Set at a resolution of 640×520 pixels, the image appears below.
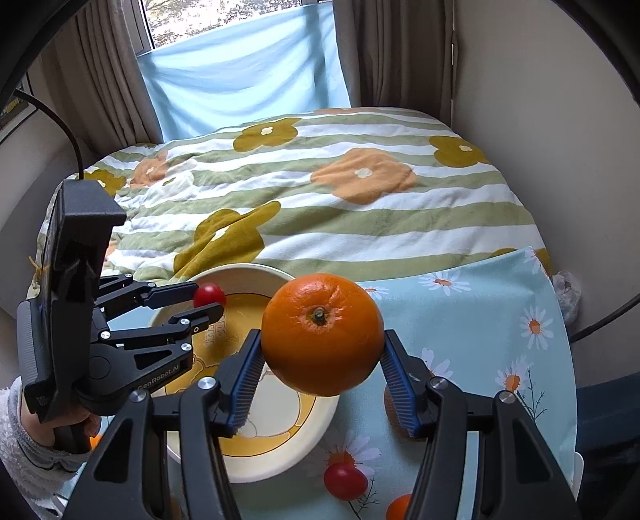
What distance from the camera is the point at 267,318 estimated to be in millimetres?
101

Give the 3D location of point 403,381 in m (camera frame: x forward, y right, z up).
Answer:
(0.076, 0.028, -0.037)

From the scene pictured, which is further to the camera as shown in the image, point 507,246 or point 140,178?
point 140,178

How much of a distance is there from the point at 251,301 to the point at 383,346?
170mm

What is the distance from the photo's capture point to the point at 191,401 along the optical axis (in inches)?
2.41

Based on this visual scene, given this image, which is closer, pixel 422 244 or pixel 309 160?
pixel 422 244

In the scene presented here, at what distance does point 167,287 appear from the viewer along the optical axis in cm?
18.3

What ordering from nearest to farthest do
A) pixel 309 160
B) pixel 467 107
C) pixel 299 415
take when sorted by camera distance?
pixel 299 415 → pixel 309 160 → pixel 467 107

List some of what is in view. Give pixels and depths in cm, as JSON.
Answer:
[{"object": "pale blue daisy cloth", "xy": [500, 320], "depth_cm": 20.4}, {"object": "green-striped flowered quilt", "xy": [320, 208], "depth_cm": 55.0}]

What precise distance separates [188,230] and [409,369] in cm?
68.5

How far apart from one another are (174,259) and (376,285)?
53.7 cm

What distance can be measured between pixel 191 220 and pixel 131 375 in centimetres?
63.9

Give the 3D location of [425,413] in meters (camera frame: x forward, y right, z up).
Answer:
(0.062, 0.032, -0.044)

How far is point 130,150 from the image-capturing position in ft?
3.090

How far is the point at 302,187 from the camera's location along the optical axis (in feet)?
2.086

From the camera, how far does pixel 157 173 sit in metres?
0.828

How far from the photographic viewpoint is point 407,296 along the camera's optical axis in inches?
9.32

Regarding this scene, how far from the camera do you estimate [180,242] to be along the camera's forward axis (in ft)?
1.943
